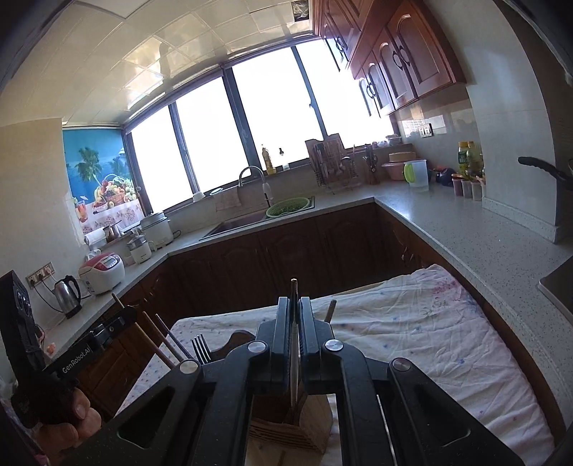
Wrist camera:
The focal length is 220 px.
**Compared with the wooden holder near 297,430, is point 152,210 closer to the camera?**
No

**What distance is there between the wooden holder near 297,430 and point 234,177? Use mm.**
I'd say 2017 millimetres.

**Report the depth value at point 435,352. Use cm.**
That's 27.5 centimetres.

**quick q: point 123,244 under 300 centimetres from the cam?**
Yes

